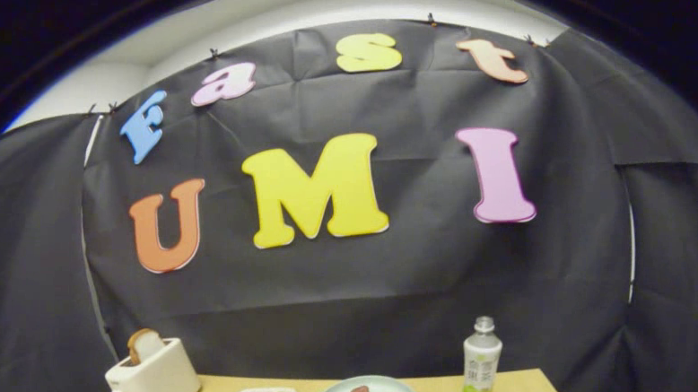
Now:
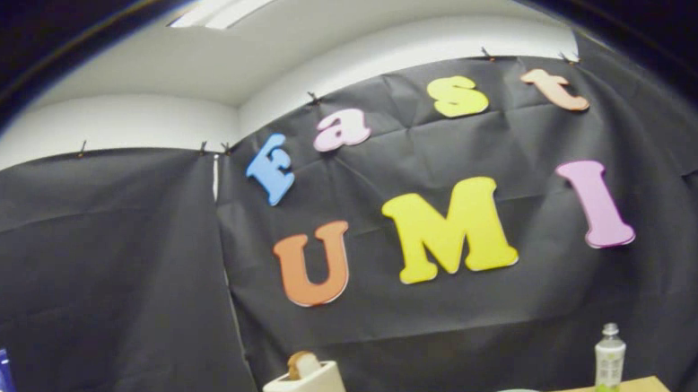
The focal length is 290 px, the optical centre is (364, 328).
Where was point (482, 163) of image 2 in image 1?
[368, 120]
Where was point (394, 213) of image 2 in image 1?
[253, 170]
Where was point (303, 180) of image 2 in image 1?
[170, 137]
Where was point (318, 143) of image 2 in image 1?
[196, 98]
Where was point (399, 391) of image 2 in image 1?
[253, 369]
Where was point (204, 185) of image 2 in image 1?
[79, 147]
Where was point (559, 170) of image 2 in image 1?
[459, 135]
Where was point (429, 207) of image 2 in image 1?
[293, 164]
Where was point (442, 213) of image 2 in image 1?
[307, 171]
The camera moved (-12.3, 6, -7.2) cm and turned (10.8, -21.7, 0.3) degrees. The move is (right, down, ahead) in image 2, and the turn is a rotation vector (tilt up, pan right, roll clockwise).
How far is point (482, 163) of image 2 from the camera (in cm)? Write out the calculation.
Match in image 1: (368, 120)
Lens distortion: too large to triangulate
Estimated depth ~ 66.5 cm
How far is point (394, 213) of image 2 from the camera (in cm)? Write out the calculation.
Match in image 1: (253, 170)
Lens distortion: too large to triangulate
Estimated depth ~ 81.3 cm
